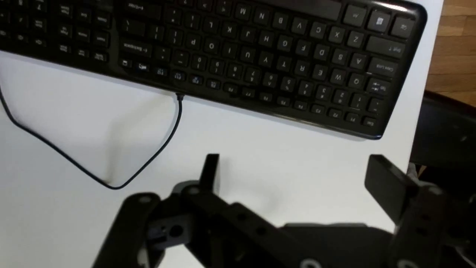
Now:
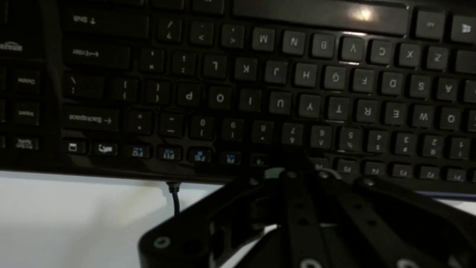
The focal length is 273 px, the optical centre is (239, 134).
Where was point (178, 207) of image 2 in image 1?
[180, 111]
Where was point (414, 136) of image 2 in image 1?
[330, 88]
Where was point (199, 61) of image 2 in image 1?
[202, 20]
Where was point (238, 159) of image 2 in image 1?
[218, 86]
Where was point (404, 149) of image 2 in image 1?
[321, 96]
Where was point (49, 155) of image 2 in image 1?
[111, 65]
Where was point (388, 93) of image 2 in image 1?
[318, 58]
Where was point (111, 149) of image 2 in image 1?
[145, 67]
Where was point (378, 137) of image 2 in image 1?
[306, 85]
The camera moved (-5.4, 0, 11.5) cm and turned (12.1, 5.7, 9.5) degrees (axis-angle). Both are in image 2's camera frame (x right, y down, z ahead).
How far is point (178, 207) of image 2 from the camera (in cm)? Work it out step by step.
Same point in image 1: (180, 111)
Lens distortion: small
Corrected for the turn = (180, 111) rotated by (-12.1, -5.7, -9.5) degrees = (152, 182)
Disparity in x = 152 - 178 = -26 px
Pixels from centre = 152 - 239 = -87 px
Depth = (focal length * move right - pixels from centre * move ahead) / disparity = (273 * (-5.4) - (-87) * 11.5) / (-26) = (-1474.2 - (-1000.5)) / (-26) = -473.7 / (-26) = 18.2 cm
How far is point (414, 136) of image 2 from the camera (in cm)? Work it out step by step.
Same point in image 1: (330, 88)
Lens distortion: small
Corrected for the turn = (330, 88) rotated by (-12.1, -5.7, -9.5) degrees = (296, 135)
Disparity in x = 296 - 414 = -118 px
Pixels from centre = 296 - 239 = 57 px
Depth = (focal length * move right - pixels from centre * move ahead) / disparity = (273 * (-5.4) - 57 * 11.5) / (-118) = (-1474.2 - 655.5) / (-118) = -2129.7 / (-118) = 18.0 cm
